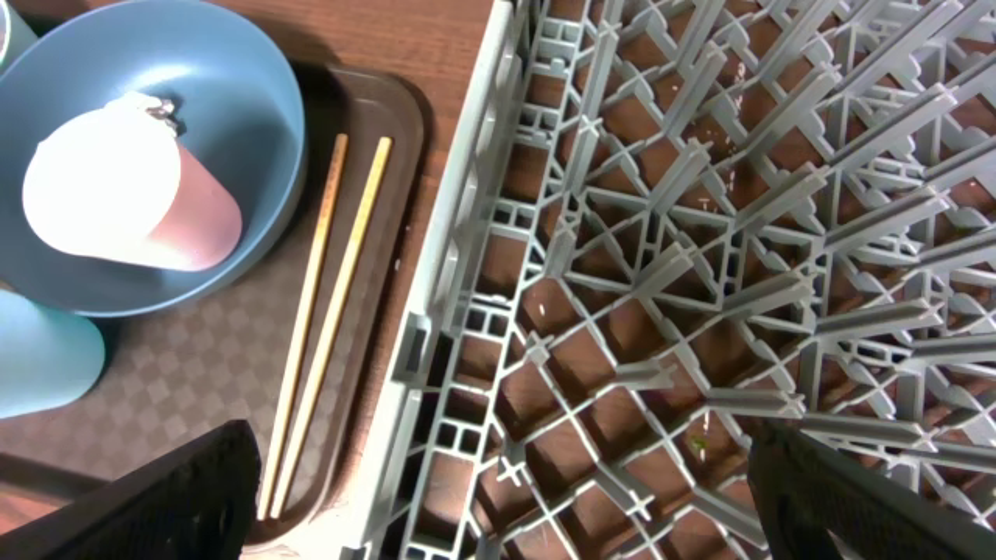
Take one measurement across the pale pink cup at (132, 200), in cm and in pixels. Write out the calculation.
Physical size ≈ 7.6 cm
Edges: (123, 262), (147, 113)
Size in pixels = √((147 - 123)² + (262 - 113)²) = 151 px
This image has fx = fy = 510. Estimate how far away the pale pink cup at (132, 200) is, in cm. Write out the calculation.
Depth = focal length · physical size / size in pixels = 510 · 7.6 / 151 = 25.7 cm
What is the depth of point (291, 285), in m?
0.318
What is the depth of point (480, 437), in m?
0.284
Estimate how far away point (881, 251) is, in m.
0.292
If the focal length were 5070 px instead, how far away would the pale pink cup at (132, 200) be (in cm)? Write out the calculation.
Depth = focal length · physical size / size in pixels = 5070 · 7.6 / 151 = 255.2 cm
